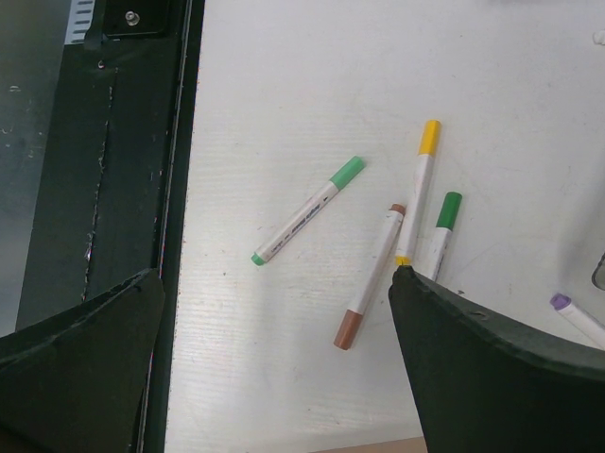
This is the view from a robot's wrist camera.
Query: Estimate how far the point at (x=233, y=330) lies from the point at (x=78, y=87) in the physical scene. Roughly is fine.
Result: Roughly 29 cm in a straight line.
Query: Estimate how far the point at (x=71, y=169) lies from the point at (x=360, y=44) in the physical scene. Roughly is fine.
Result: Roughly 30 cm in a straight line.
Query: Estimate how far the point at (x=101, y=190) lies from the point at (x=594, y=329) in the physical scene. Roughly is fine.
Result: Roughly 42 cm in a straight line.
